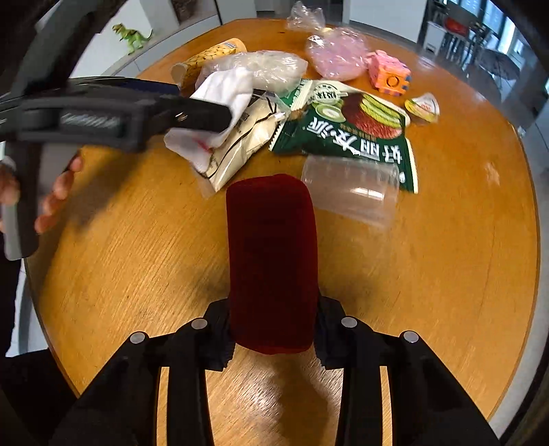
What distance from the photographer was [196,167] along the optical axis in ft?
0.474

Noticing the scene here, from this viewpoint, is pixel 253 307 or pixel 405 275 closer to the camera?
pixel 253 307

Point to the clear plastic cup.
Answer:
(353, 192)

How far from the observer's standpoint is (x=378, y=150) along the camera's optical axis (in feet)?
0.401

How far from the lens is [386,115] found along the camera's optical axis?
124 mm

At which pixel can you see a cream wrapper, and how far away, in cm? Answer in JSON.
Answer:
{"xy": [240, 148], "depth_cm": 13.7}

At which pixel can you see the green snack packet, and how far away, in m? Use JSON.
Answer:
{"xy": [353, 130], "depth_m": 0.125}

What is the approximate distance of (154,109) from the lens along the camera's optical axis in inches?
3.05

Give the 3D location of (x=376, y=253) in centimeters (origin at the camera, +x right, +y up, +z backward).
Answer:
(6.8, -1.4, -12.9)

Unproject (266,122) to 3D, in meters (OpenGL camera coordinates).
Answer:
(-0.006, 0.077, -0.135)

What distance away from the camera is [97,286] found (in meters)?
0.140

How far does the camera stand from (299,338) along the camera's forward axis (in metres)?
0.081

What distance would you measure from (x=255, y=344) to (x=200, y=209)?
10.8 cm

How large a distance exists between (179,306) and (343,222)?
0.418 ft

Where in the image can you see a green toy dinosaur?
(132, 34)

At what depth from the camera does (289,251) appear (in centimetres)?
8.0

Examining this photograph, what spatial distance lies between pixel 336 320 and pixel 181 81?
0.801 feet

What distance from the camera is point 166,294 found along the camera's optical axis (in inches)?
5.22

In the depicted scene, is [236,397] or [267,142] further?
[267,142]

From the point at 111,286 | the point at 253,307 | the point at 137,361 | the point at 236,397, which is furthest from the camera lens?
the point at 111,286

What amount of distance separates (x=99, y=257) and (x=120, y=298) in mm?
54
